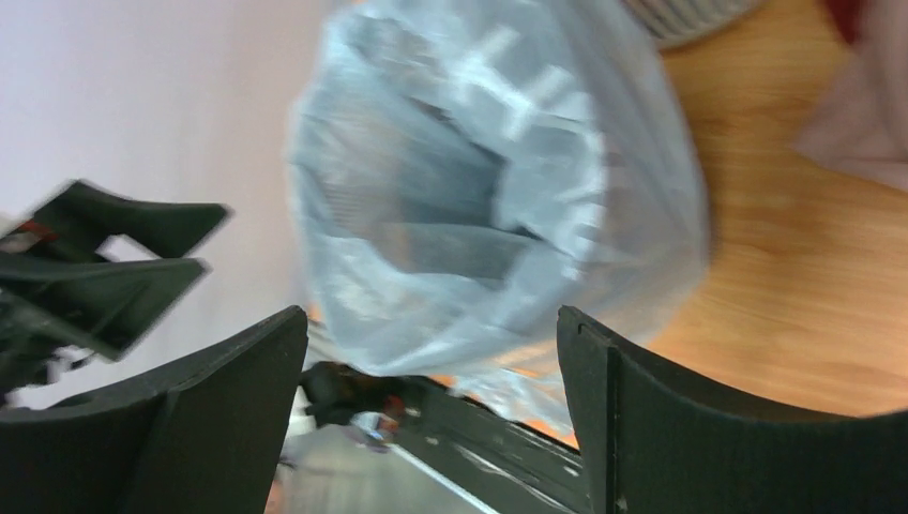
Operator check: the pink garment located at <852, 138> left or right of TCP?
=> right
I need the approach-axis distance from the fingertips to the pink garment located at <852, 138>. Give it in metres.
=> 0.220
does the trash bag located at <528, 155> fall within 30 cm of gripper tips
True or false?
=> True.
